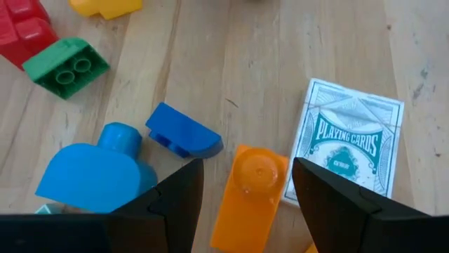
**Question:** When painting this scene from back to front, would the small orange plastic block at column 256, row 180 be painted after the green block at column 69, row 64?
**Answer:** yes

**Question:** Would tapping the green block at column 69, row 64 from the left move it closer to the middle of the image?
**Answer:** yes

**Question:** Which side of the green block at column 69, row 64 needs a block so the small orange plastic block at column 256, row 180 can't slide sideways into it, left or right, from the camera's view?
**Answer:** right

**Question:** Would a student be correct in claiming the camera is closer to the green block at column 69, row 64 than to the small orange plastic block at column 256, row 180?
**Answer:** no

